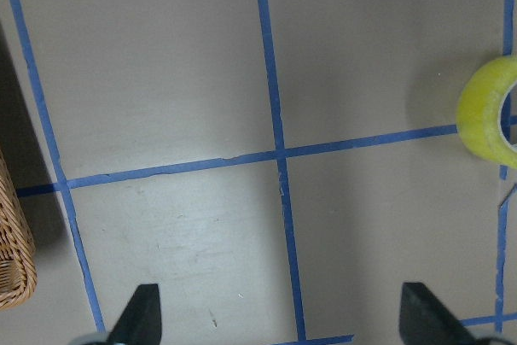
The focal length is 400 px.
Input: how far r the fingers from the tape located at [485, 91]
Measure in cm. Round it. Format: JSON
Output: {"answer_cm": 33}
